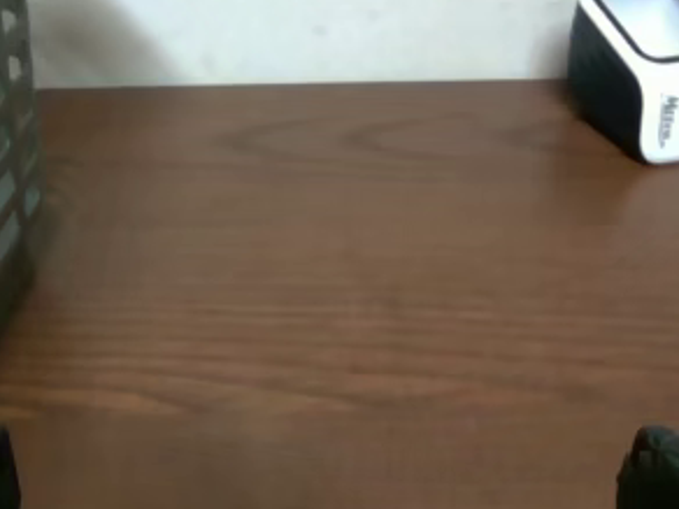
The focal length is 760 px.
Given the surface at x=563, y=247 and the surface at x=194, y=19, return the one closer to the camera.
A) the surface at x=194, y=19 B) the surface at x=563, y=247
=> B
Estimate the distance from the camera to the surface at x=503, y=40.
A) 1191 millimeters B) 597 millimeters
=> B
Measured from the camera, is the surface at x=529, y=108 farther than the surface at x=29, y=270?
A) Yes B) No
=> A
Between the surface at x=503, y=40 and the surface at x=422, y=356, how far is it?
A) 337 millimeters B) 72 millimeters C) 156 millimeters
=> A
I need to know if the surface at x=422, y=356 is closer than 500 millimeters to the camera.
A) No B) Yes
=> B
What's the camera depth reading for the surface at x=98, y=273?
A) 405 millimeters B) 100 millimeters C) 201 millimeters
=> A
